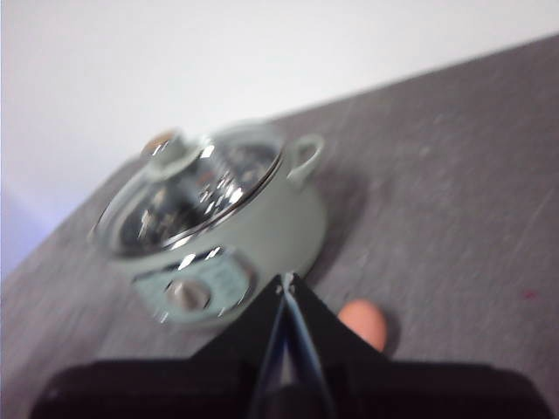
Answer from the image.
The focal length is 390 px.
Pixel [525, 245] closer than pixel [186, 150]? yes
Can you see the egg? yes
What is the distance between the camera and pixel [317, 305]? Measure in inches. 4.2 in
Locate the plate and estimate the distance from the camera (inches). no plate in this image
The pot near [237, 236] vs pixel [300, 320]: how much deeper into the scene is the first? Measure in inches. 10.2 in
